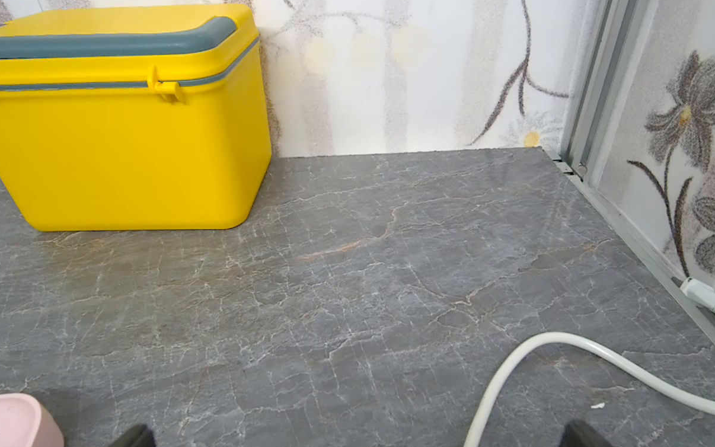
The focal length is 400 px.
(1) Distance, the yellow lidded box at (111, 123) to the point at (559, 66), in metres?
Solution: ~0.473 metres.
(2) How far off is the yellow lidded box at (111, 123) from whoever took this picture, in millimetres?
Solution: ~305 millimetres.
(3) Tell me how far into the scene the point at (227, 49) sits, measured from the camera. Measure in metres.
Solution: ~0.308 metres.
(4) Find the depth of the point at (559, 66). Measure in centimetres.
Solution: ~47.8 centimetres.
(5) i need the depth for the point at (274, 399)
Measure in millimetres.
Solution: ~235 millimetres.
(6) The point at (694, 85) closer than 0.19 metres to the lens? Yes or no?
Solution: No.
